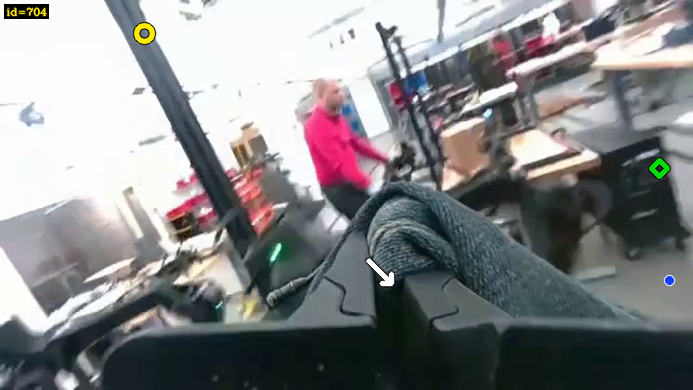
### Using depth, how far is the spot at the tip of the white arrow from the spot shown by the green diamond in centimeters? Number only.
241.1

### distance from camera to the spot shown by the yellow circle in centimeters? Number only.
45.7

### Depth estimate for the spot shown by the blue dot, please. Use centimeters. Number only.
180.5

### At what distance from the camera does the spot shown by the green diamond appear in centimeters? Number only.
183.2

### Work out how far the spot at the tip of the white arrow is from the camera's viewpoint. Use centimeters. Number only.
8.4

